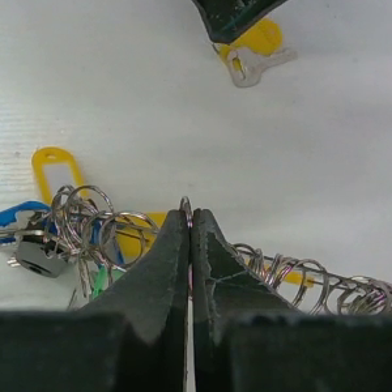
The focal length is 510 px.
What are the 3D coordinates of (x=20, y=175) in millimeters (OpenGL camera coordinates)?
(-89, 11, -260)

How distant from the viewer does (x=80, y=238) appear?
0.762 ft

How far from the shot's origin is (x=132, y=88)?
0.289 m

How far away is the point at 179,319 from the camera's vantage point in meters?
0.074

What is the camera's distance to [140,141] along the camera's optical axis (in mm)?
283

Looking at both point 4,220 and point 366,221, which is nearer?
point 4,220

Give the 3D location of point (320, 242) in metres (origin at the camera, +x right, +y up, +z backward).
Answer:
(0.074, -0.027, -0.305)

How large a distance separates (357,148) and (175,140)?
122 millimetres

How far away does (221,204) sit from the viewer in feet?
0.953

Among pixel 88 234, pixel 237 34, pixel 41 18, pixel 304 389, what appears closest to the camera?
pixel 304 389

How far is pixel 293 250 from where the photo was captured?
29.8cm

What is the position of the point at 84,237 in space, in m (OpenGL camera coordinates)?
(-0.050, -0.018, -0.228)

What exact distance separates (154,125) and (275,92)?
8.3 centimetres

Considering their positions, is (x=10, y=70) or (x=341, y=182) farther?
(x=341, y=182)

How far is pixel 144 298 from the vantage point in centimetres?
8.4

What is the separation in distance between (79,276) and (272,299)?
0.187 meters

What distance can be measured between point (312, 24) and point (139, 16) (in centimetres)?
12.1

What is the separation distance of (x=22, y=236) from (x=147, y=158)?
81 mm

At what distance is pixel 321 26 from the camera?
1.119 ft

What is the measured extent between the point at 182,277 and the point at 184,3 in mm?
256

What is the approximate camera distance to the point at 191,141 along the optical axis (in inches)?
11.52

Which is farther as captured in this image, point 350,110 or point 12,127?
point 350,110

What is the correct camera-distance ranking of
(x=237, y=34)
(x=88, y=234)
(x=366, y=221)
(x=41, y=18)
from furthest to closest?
(x=366, y=221), (x=41, y=18), (x=237, y=34), (x=88, y=234)
